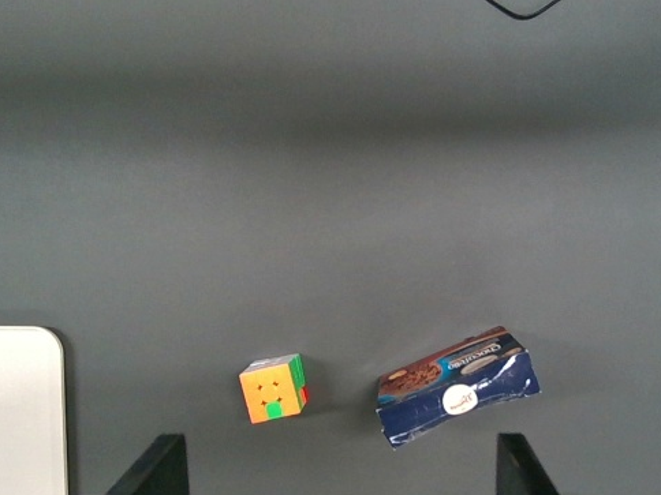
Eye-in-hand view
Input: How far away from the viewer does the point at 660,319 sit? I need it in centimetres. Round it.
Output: 60 centimetres.
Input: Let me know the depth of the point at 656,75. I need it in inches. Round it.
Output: 23 inches.
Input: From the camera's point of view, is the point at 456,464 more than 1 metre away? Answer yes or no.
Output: No.
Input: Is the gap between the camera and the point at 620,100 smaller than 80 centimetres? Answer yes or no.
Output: Yes.
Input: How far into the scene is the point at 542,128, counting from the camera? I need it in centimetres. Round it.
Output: 60 centimetres.
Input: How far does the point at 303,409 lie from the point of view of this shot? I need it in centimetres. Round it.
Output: 62 centimetres.
